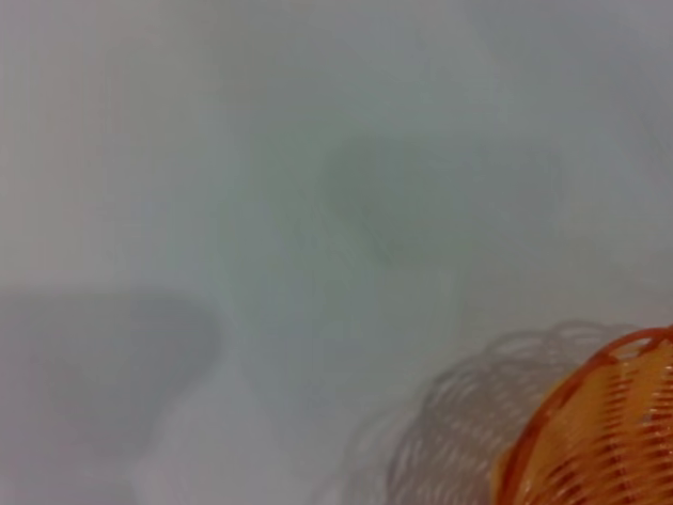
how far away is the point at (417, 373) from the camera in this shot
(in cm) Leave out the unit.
22.6
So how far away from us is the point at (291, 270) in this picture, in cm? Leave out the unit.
22.3
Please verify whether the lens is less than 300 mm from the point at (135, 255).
Yes.
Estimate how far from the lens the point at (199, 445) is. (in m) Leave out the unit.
0.192
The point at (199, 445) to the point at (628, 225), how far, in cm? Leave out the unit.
20.8
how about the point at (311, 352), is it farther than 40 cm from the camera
No.
